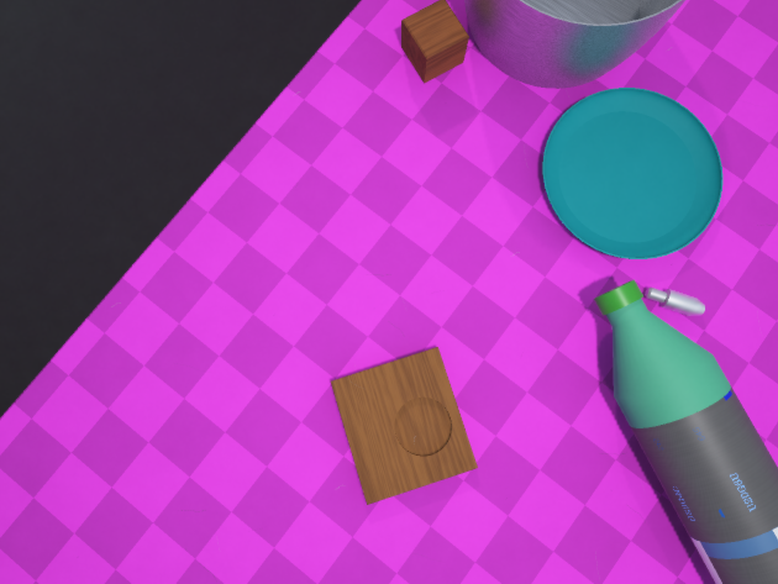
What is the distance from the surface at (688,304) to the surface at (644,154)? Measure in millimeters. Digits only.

123

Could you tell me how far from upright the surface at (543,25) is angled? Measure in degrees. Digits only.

1

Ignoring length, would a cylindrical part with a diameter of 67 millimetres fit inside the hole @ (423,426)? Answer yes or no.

no

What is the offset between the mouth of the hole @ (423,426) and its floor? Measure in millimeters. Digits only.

4

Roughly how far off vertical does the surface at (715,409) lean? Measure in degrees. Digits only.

81

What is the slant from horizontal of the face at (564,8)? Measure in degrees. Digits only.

0

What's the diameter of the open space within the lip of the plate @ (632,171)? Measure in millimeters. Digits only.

136

